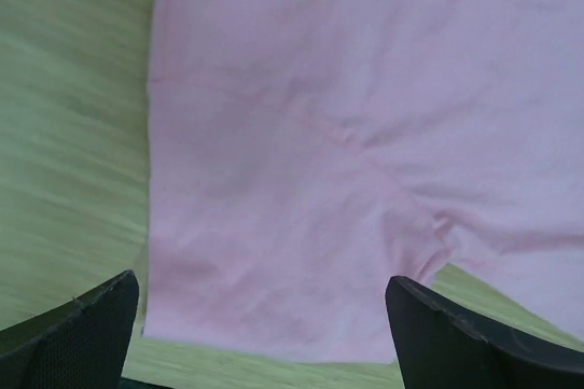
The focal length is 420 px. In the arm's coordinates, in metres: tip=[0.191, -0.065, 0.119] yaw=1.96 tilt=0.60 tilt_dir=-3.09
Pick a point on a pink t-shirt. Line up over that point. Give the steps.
Pink t-shirt: pixel (358, 129)
Spot straight below the gripper: (226, 208)
Error right in the picture ≈ 0.079 m
Error up in the picture ≈ 0.044 m
Picture right, in the arm's axes = (cos(yaw), sin(yaw)) = (cos(1.96), sin(1.96)) = (-0.379, 0.925)
Picture up, in the arm's axes = (-sin(yaw), cos(yaw)) = (-0.925, -0.379)
Move = error right × picture right + error up × picture up = 0.079 × (-0.379, 0.925) + 0.044 × (-0.925, -0.379) = (-0.071, 0.056) m
Target = tip + move = (0.191, -0.065) + (-0.071, 0.056) = (0.120, -0.009) m
Distance to move = √((-0.071)² + 0.056²) = 0.090 m
Lined up already (within 0.02 m)? 0.090 ≥ 0.02, so no
